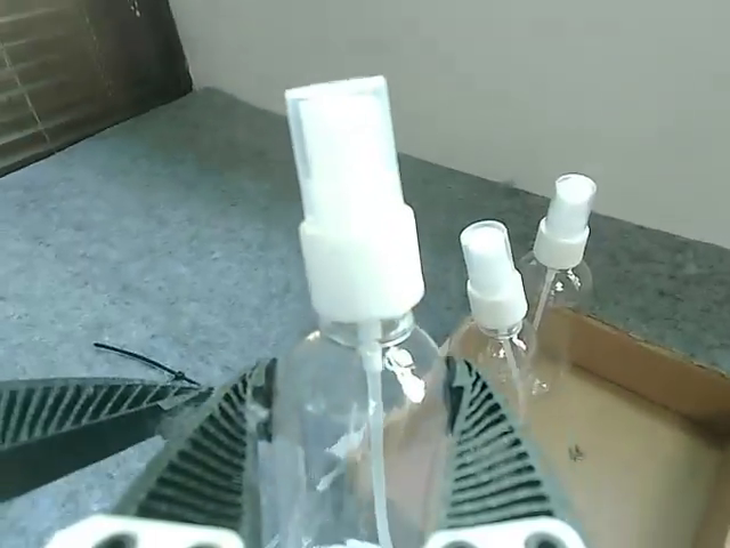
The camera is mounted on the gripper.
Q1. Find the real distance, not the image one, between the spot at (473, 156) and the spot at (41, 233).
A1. ~15.7 inches.

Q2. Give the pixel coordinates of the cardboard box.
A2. (645, 383)

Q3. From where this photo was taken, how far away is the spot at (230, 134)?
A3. ~22.9 inches.

